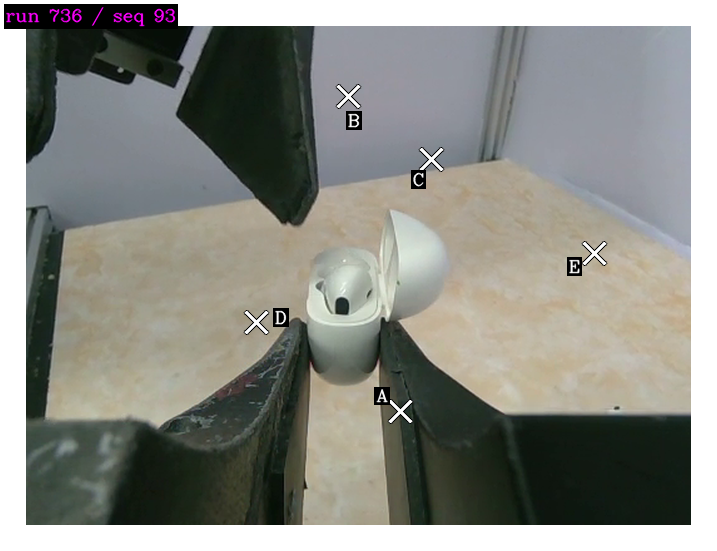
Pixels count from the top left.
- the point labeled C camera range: 88.1 centimeters
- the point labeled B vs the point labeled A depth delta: 66.5 centimeters
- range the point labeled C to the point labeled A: 83.4 centimeters
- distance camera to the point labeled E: 60.8 centimeters
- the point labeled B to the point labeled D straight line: 43.0 centimeters
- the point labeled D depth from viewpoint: 48.7 centimeters
